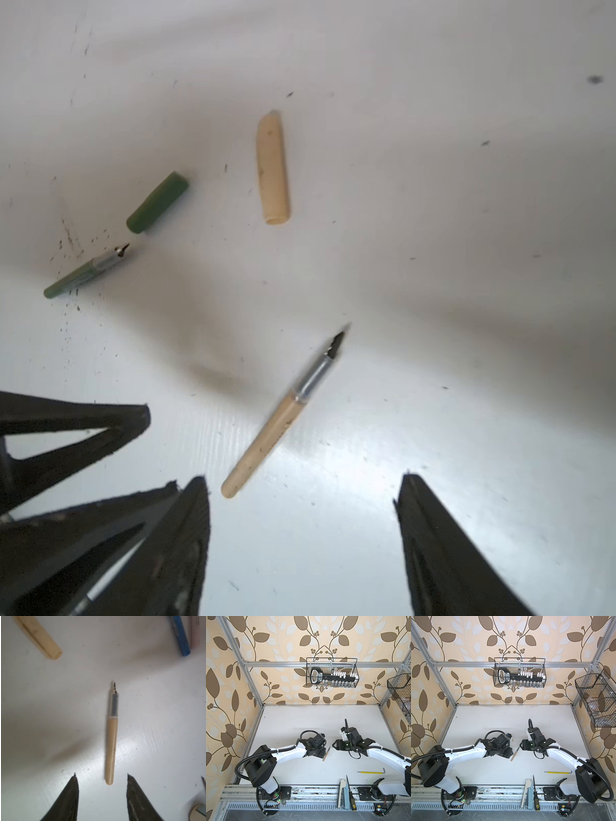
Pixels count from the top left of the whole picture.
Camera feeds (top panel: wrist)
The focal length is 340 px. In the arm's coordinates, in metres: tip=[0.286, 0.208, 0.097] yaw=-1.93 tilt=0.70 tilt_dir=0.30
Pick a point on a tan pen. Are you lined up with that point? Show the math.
Tan pen: pixel (280, 421)
Spot straight below the gripper: (382, 418)
Gap right in the picture ≈ -0.060 m
Gap up in the picture ≈ -0.009 m
Picture right, in the arm's axes = (cos(yaw), sin(yaw)) = (cos(-1.93), sin(-1.93)) = (-0.352, -0.936)
Picture up, in the arm's axes = (-sin(yaw), cos(yaw)) = (0.936, -0.352)
Move = gap right * picture right + gap up * picture up = -0.060 * (-0.352, -0.936) + (-0.009) * (0.936, -0.352) = (0.013, 0.059) m
Goal = tip + move = (0.286, 0.208) + (0.013, 0.059) = (0.299, 0.267) m
Length of the move = sqrt(0.013^2 + 0.059^2) = 0.060 m
Lined up (within 0.02 m)? 0.060 >= 0.02, so no
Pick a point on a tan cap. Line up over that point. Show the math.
Tan cap: pixel (272, 168)
Spot straight below the gripper: (382, 418)
Gap right in the picture ≈ -0.058 m
Gap up in the picture ≈ 0.128 m
Picture right, in the arm's axes = (cos(yaw), sin(yaw)) = (cos(-1.93), sin(-1.93)) = (-0.352, -0.936)
Picture up, in the arm's axes = (-sin(yaw), cos(yaw)) = (0.936, -0.352)
Move = gap right * picture right + gap up * picture up = -0.058 * (-0.352, -0.936) + 0.128 * (0.936, -0.352) = (0.140, 0.009) m
Goal = tip + move = (0.286, 0.208) + (0.140, 0.009) = (0.426, 0.217) m
Length of the move = sqrt(0.140^2 + 0.009^2) = 0.140 m
Lined up already (within 0.02 m)? 0.140 >= 0.02, so no
